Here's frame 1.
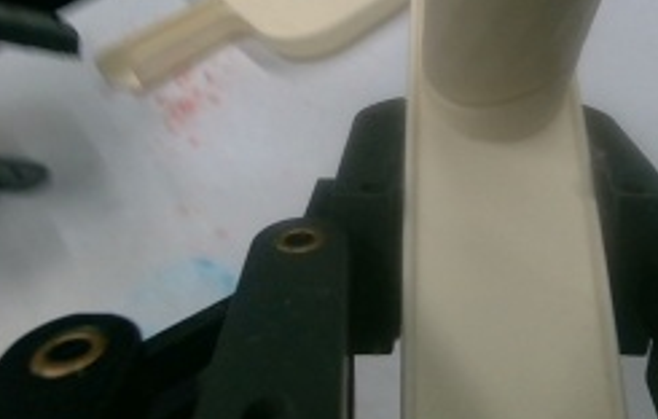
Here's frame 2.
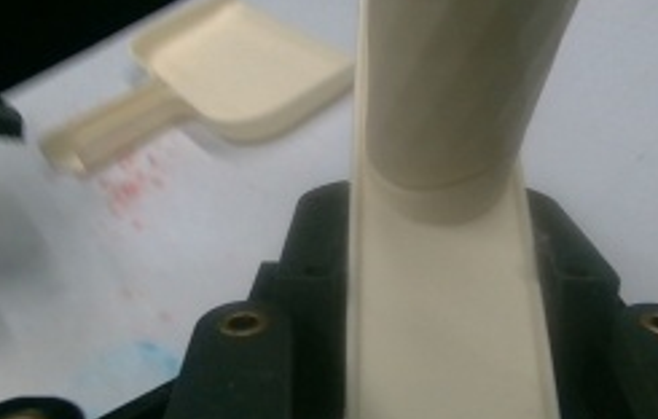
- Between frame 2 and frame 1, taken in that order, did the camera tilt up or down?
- down
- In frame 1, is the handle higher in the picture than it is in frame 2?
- yes
